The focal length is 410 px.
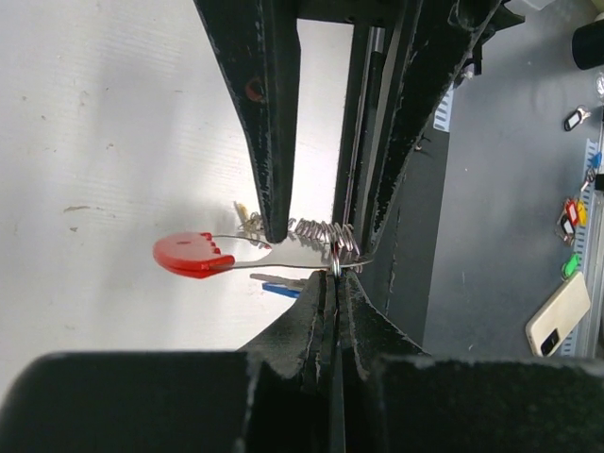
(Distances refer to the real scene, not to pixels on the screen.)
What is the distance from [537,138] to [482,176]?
142mm

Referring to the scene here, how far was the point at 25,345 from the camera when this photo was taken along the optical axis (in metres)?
0.329

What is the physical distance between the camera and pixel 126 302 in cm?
35.9

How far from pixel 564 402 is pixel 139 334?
37.9 cm

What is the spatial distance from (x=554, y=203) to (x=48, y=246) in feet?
2.226

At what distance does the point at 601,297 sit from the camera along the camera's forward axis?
716 millimetres

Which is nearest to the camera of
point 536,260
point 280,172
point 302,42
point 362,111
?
point 280,172

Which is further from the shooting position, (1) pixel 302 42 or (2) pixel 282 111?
(1) pixel 302 42

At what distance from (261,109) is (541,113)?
2.108ft

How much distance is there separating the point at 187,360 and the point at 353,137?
43.9cm

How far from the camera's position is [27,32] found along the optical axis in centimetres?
32.0

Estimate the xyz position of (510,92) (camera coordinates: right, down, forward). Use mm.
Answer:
(303, -195, 568)

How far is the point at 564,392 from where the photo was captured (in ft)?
0.097

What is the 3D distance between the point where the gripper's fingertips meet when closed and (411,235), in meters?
0.367

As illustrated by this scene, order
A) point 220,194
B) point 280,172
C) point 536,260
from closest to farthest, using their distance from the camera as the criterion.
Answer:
point 280,172
point 220,194
point 536,260

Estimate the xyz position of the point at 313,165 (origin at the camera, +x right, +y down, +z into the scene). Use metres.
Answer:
(0.013, -0.064, 0.430)

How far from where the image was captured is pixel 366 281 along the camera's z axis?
0.469m

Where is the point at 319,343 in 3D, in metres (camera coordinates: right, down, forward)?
(0.004, 0.024, 0.084)

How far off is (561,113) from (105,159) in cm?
65.8

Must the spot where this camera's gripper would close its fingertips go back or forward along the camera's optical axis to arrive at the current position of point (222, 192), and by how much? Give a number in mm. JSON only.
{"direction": "forward", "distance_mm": 241}

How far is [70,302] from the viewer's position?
0.341 metres

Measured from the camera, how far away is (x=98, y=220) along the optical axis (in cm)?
34.7

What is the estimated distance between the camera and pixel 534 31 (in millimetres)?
587

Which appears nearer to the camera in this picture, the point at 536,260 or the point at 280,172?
the point at 280,172

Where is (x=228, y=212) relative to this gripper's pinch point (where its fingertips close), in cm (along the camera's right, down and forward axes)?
(-8.1, -3.3, 24.4)

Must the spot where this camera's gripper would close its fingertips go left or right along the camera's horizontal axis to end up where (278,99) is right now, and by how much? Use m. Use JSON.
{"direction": "left", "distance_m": 0.019}

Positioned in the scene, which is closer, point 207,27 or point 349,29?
point 207,27
